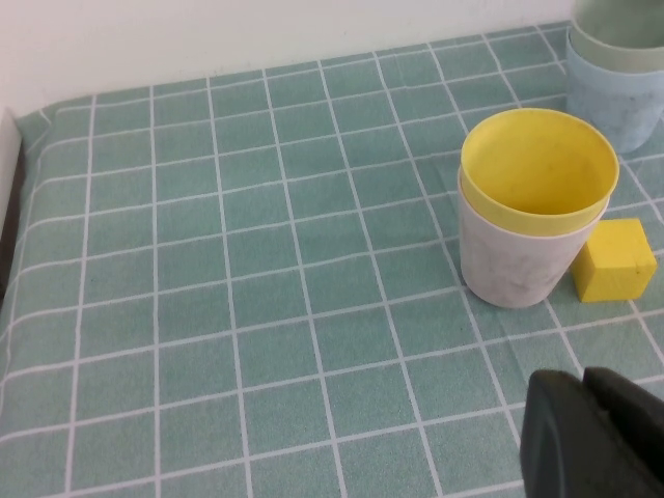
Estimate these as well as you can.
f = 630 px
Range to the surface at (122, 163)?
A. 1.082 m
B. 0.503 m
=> B
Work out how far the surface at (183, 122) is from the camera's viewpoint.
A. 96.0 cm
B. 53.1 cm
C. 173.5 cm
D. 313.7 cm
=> B
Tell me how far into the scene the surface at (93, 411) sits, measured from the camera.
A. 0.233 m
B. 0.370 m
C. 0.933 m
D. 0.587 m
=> B
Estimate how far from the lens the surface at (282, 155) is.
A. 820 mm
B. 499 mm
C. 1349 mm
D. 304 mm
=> B
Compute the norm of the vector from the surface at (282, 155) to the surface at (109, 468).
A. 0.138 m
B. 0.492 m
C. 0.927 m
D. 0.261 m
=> D
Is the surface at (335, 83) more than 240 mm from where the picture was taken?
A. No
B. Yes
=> B
